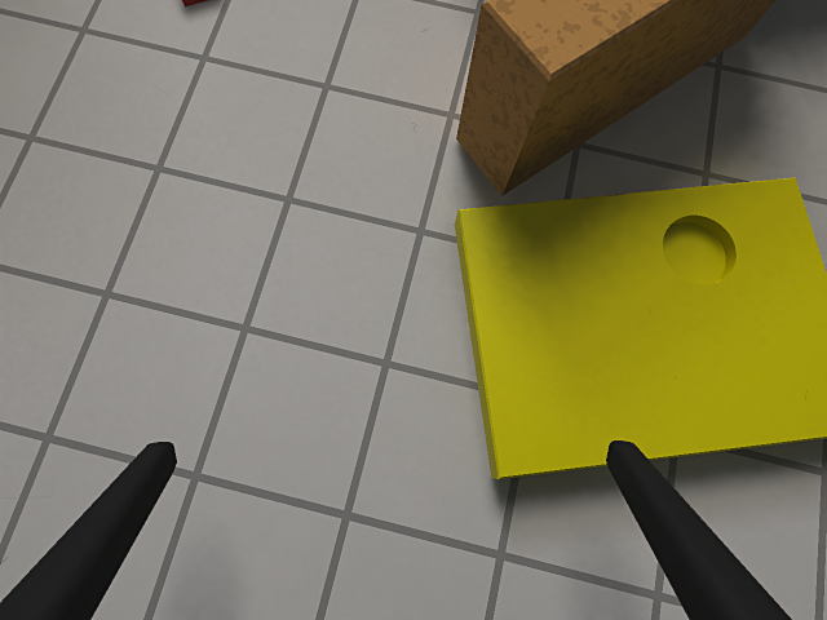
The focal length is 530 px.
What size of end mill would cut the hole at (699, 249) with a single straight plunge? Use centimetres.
1.9

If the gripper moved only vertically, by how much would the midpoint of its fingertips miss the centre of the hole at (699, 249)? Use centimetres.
9.3

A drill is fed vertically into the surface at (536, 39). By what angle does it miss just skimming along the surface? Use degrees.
90

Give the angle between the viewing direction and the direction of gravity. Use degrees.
15

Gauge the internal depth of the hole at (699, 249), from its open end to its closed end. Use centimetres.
0.5

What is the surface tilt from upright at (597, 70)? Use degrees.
0

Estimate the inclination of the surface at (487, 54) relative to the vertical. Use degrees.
0

